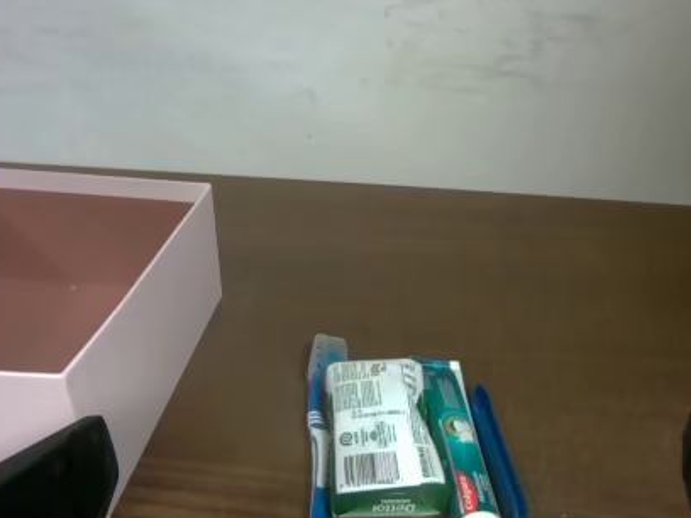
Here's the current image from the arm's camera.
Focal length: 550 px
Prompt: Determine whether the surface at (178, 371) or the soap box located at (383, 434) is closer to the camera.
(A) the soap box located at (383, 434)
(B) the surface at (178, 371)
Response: A

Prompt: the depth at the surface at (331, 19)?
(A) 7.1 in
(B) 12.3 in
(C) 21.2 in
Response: C

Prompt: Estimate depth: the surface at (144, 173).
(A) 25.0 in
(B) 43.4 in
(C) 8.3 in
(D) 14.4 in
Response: A

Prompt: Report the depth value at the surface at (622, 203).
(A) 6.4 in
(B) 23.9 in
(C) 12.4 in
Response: B

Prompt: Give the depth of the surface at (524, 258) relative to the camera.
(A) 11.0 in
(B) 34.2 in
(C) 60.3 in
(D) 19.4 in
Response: D

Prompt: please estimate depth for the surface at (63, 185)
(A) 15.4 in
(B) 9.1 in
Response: A

